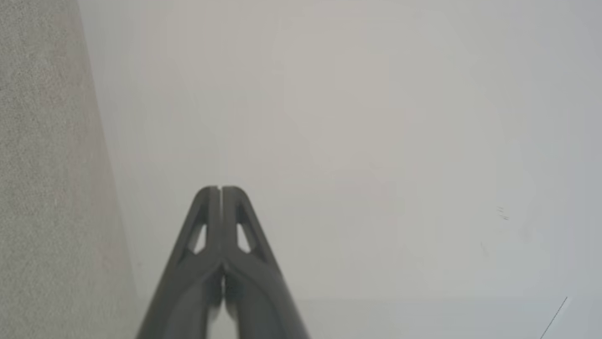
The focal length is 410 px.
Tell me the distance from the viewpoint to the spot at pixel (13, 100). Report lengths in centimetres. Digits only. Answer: 20.7
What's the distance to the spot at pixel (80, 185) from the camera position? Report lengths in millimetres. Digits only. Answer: 317
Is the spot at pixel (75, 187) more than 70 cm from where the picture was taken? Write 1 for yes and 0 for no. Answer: 0
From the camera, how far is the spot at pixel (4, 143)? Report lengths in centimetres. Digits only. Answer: 20.0
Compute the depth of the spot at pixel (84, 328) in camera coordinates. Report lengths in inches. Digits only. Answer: 12.9
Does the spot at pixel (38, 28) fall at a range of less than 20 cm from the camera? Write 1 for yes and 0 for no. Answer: 0
